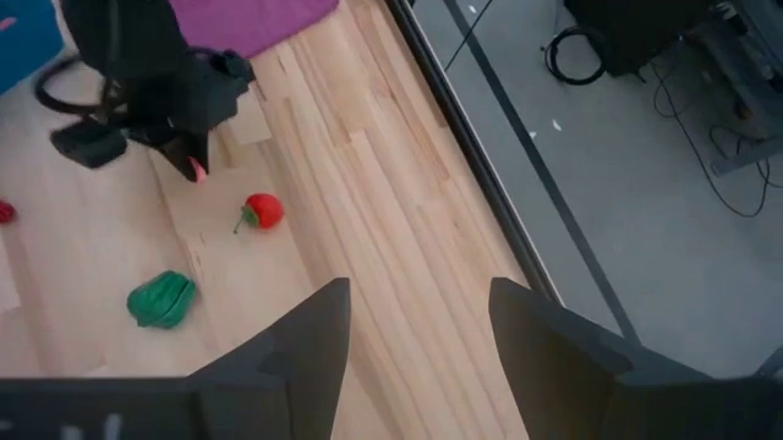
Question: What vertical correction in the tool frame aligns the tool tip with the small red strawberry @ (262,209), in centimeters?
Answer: It's 8.2 cm down.

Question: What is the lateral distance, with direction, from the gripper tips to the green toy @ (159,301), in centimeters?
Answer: About 22.1 cm to the left, I think.

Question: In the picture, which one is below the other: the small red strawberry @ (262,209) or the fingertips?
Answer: The fingertips appear below the small red strawberry @ (262,209) in the picture.

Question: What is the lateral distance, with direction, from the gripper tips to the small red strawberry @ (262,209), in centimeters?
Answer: About 14.7 cm to the left, I think.

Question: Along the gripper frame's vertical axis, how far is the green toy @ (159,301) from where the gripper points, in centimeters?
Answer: Move 13.9 cm down.

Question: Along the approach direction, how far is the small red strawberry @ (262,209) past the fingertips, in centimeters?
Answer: The small red strawberry @ (262,209): 30.8 cm.

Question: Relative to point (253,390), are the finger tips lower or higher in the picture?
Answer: The finger tips are higher in the picture.

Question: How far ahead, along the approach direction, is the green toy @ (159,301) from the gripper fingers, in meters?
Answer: 0.216 m more.

